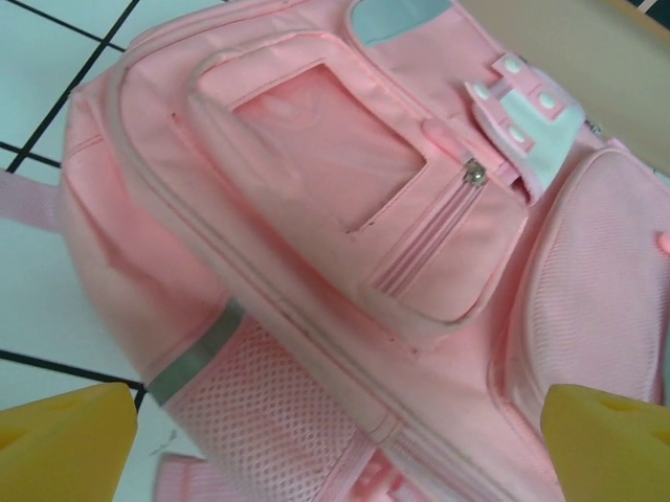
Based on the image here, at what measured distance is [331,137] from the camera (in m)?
0.205

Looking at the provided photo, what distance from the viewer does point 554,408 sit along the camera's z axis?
0.296ft

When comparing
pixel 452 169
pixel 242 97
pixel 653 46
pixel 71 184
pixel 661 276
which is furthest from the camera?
pixel 653 46

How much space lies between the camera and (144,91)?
171 mm

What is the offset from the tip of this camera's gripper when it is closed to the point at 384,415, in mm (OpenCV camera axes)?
(18, 27, 61)

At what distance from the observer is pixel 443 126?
224 mm

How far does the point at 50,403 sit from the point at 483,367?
155 mm

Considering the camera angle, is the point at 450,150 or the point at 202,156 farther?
the point at 450,150

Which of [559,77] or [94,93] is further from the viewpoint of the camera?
[559,77]

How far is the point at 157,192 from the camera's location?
0.155m

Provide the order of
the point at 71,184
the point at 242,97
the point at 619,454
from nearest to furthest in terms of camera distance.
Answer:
the point at 619,454 < the point at 71,184 < the point at 242,97

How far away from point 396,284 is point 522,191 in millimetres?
119

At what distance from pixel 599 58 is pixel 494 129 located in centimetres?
34.5

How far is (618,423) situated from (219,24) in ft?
0.738

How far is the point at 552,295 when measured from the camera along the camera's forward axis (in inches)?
7.28

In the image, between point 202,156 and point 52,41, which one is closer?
point 202,156

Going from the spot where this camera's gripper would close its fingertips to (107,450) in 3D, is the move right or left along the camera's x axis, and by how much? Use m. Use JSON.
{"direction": "left", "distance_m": 0.048}

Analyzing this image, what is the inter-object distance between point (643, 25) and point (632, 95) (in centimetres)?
8.8

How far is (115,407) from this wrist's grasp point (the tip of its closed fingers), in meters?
0.048

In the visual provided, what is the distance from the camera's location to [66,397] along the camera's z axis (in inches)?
3.22

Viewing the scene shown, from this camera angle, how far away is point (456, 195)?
19.9 cm

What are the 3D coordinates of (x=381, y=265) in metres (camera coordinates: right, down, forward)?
(0.019, 0.005, 0.164)

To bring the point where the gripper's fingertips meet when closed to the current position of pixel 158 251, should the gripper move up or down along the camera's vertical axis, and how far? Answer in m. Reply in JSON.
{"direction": "up", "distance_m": 0.035}

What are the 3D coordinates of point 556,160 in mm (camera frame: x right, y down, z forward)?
(140, -58, 258)

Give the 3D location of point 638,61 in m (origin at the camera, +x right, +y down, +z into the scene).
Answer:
(0.343, -0.216, 0.461)

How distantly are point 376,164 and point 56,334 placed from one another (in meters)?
0.170

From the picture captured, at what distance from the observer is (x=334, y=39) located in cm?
22.6
